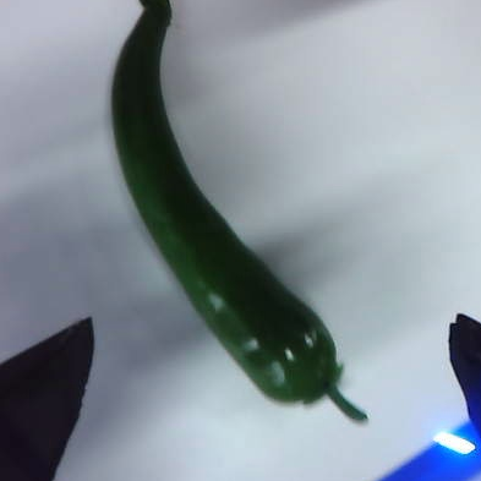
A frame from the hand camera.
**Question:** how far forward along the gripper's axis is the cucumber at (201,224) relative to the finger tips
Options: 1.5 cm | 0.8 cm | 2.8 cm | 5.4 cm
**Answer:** 5.4 cm

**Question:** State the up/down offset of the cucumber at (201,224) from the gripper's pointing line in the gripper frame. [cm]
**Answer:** up 0.8 cm

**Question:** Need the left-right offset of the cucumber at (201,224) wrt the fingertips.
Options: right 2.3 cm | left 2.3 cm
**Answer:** left 2.3 cm

